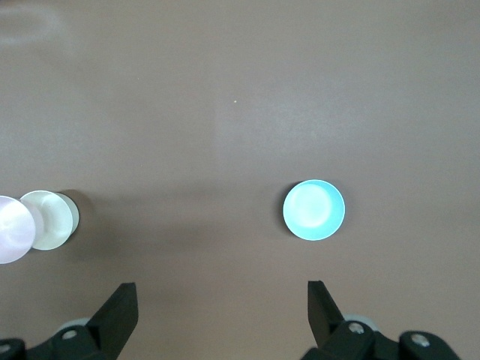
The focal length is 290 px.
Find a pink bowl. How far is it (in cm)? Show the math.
Position in the image: (11, 229)
Edges: (17, 259), (18, 200)
Apparent span = sqrt((18 - 17)^2 + (259 - 200)^2) = 59 px
Actual span: about 10.2 cm
Depth = focal length * actual span / apparent span = 290 * 10.2 / 59 = 50.1 cm
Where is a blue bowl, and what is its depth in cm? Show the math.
Position in the image: (313, 209)
Edges: (282, 210), (345, 210)
Apparent span = 345 - 282 = 63 px
Actual span: about 12.2 cm
Depth = focal length * actual span / apparent span = 290 * 12.2 / 63 = 56.2 cm
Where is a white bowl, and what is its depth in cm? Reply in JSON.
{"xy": [49, 220], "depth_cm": 57.9}
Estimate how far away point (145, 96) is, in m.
0.586
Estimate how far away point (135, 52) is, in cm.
57.8
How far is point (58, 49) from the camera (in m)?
0.580
